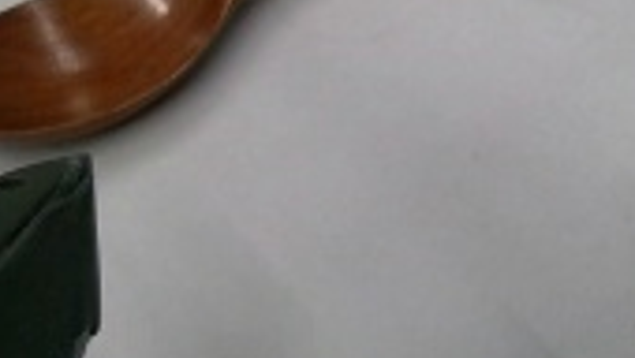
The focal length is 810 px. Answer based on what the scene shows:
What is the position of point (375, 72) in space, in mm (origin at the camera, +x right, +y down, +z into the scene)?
(12, -22, 165)

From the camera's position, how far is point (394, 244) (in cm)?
14.0

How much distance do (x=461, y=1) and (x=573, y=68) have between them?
0.099 ft

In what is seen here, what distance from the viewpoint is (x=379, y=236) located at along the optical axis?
0.465 feet

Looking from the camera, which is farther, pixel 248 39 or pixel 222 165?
pixel 248 39

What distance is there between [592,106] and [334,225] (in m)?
0.055

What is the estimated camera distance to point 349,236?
0.143 metres

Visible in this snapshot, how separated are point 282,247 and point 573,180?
0.173 ft

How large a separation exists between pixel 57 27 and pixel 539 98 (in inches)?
3.93

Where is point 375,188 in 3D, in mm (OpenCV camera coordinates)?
(11, 2, 148)

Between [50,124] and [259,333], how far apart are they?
58mm

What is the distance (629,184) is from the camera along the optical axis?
14.1 cm

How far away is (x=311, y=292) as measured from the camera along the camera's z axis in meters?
0.137

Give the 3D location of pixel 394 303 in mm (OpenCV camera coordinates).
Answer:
(13, 20, 134)

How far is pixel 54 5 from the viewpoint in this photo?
0.568ft

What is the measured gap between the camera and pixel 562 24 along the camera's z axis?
16.7 centimetres

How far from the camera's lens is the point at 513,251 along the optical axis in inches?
5.37

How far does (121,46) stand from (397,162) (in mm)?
63

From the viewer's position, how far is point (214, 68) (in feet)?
0.566

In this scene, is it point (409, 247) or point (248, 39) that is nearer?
point (409, 247)
